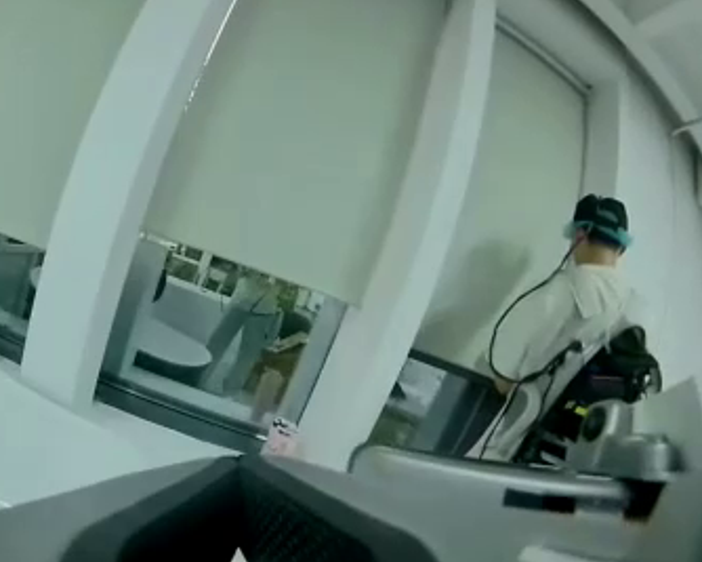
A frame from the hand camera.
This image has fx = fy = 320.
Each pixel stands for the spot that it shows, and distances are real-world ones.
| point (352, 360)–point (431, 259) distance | 39.7 cm |
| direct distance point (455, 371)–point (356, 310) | 44.9 cm |
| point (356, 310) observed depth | 113.4 cm |
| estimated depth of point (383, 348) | 92.5 cm |
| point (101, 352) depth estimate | 82.3 cm |
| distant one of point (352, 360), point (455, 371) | point (455, 371) |
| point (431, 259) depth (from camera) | 96.5 cm |
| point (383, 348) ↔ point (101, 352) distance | 92.6 cm |
